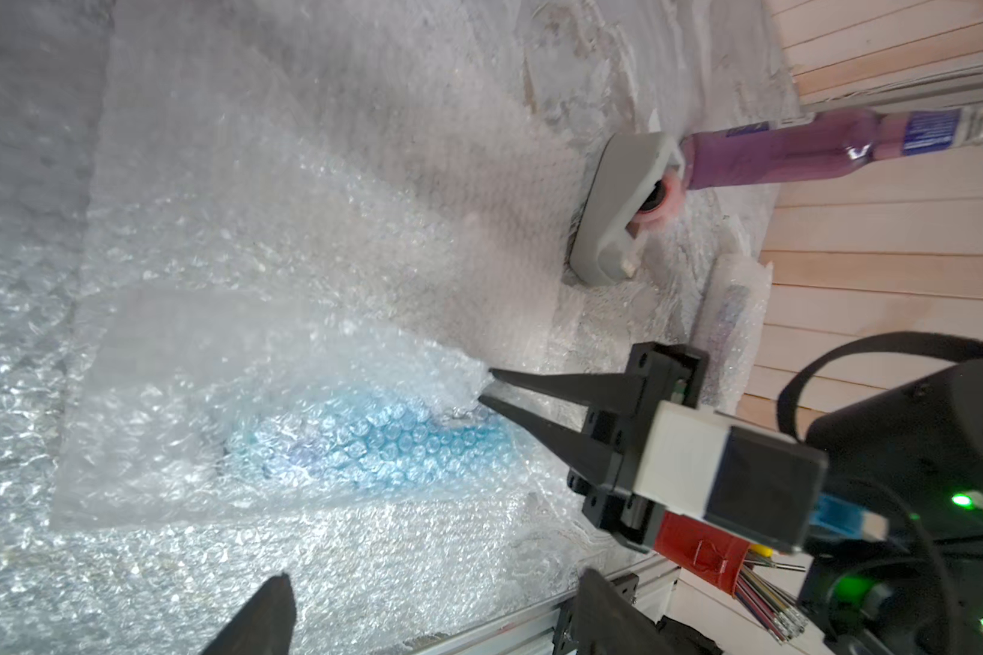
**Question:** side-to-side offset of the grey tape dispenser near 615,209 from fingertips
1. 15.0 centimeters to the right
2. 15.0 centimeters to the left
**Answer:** 1

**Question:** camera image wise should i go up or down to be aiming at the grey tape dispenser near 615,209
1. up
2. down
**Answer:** 1

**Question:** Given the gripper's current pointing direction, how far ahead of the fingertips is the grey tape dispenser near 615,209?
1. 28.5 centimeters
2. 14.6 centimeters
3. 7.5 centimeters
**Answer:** 1

